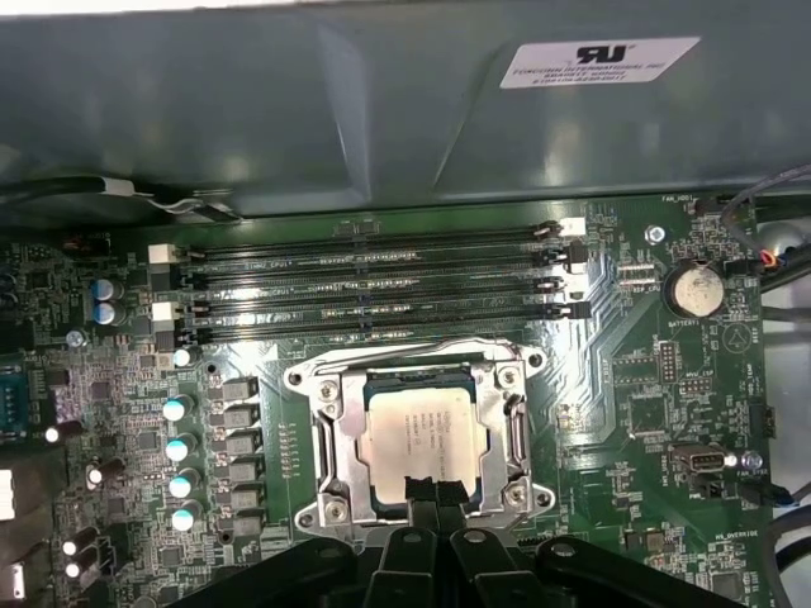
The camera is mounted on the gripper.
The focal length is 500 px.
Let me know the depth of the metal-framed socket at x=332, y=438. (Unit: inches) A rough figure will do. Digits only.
8

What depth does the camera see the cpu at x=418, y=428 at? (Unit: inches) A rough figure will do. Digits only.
8

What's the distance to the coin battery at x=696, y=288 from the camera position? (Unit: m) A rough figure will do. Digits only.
0.20

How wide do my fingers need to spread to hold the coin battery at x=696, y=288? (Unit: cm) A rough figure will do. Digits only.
2

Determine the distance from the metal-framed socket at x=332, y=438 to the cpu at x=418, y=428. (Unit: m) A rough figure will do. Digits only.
0.03

